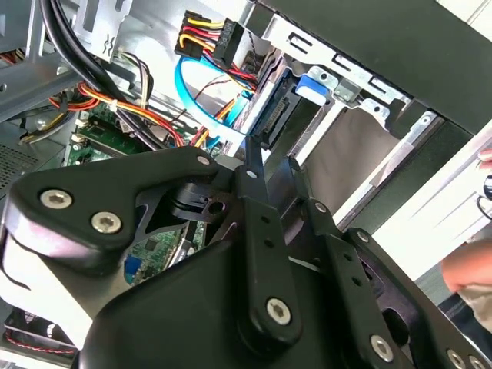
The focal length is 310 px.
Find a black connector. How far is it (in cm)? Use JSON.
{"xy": [229, 38], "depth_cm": 14.1}
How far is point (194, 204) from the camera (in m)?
0.112
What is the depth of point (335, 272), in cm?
8.7
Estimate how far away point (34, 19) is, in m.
0.192
